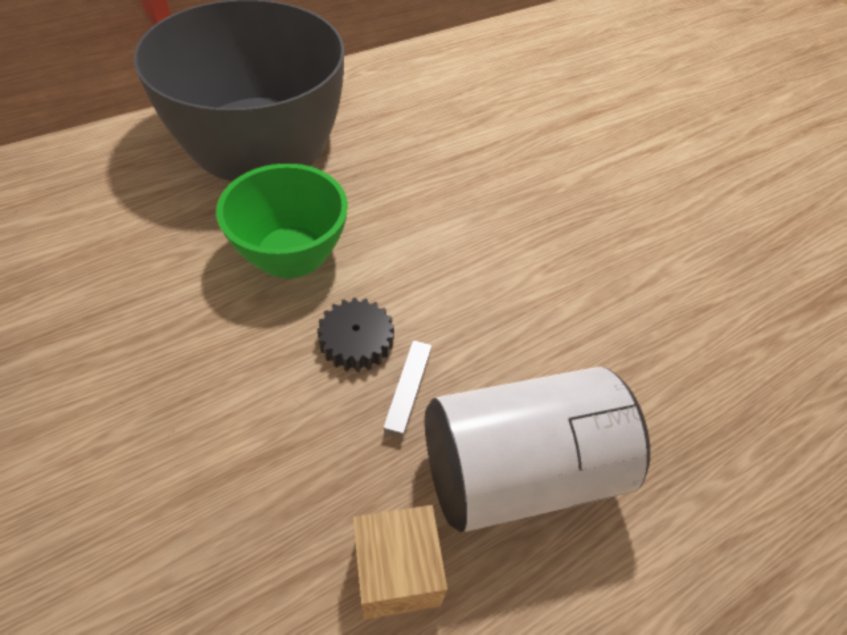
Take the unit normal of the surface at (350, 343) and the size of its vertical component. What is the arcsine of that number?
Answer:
90°.
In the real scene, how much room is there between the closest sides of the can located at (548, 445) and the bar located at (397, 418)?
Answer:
16 mm.
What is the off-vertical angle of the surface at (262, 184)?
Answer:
14°.
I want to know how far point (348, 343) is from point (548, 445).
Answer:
158 mm.
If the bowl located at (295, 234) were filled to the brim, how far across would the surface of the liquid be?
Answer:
84 mm.
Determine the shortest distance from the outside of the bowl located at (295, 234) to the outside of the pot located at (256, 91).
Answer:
22 mm.
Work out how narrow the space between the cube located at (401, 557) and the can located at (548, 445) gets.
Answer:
10 mm.
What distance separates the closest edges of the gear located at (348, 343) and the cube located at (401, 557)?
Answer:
111 mm.
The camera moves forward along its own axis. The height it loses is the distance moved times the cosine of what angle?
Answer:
36°.
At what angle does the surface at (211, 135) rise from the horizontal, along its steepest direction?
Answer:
81°.
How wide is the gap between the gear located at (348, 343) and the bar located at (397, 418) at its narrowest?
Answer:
14 mm.
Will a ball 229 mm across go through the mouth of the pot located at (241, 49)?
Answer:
Nope.
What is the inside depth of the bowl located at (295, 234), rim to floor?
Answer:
46 mm.
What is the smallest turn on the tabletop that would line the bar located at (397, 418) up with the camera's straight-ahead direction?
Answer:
11°.
